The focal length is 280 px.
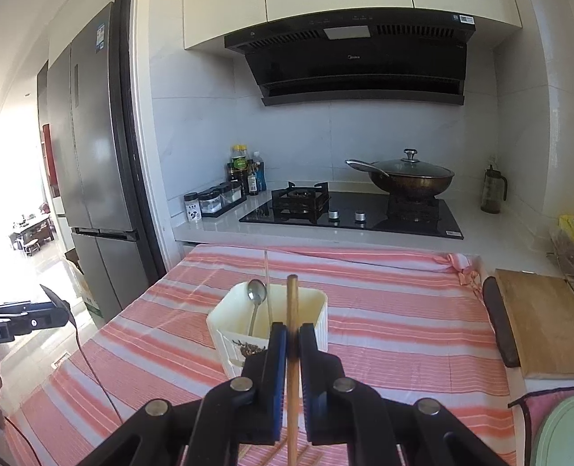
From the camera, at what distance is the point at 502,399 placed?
267 mm

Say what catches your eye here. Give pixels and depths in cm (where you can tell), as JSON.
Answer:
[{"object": "lidded wok", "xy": [412, 178], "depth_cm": 77.0}, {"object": "wooden chopstick", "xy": [293, 304]}]

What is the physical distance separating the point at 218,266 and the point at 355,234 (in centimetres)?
41.1

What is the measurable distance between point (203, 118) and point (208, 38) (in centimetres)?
36.5

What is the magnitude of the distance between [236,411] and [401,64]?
3.717ft

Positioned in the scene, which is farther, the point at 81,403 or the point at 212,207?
the point at 212,207

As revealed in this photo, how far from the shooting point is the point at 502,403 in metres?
0.260

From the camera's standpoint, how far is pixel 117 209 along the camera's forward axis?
100.9cm

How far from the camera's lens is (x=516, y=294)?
0.400 metres

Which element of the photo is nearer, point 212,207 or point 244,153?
point 212,207

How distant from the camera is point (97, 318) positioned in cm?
178.1

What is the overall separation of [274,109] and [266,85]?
173mm

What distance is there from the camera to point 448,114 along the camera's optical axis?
3.152 ft

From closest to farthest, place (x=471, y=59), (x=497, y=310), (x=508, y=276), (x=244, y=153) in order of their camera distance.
(x=497, y=310)
(x=508, y=276)
(x=471, y=59)
(x=244, y=153)

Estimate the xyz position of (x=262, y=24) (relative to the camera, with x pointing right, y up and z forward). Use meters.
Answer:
(-0.090, 0.751, 0.770)

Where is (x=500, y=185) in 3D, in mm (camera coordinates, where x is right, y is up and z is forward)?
(841, 210, 840)

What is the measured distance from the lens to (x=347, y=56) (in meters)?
0.886

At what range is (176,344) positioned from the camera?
0.489 metres
